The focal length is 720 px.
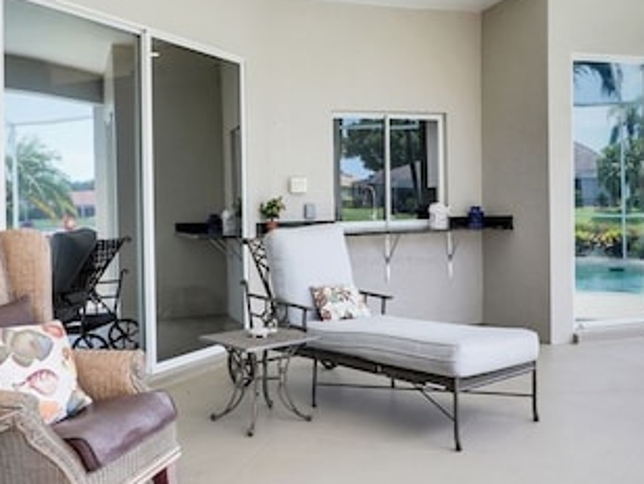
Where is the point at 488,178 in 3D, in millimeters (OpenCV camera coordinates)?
(1547, -596, 6577)

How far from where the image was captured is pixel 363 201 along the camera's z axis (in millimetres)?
6500

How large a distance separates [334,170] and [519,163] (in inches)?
63.8

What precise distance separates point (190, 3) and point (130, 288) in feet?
6.83

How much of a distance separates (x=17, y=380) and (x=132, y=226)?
2.20 metres

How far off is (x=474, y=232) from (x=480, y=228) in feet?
1.26

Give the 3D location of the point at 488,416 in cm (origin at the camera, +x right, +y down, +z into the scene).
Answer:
(93, 95, 412)

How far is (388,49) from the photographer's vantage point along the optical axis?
20.9 feet

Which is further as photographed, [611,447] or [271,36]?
[271,36]

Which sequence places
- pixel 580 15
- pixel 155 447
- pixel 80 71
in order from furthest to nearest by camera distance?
pixel 580 15 → pixel 80 71 → pixel 155 447

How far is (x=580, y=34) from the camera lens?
575 centimetres

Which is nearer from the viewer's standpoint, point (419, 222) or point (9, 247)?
point (9, 247)

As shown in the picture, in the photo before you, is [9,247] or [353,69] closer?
[9,247]

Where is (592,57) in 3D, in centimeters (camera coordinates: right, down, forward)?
(230, -156, 586)

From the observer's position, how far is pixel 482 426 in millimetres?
3944

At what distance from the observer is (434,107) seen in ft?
21.4

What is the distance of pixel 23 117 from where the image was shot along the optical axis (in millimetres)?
4037

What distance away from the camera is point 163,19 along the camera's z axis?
16.1ft

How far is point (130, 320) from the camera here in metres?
4.95

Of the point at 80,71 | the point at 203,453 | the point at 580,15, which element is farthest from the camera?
the point at 580,15

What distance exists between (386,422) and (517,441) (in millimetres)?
745

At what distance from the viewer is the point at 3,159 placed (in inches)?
152

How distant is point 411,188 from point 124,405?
13.7 ft
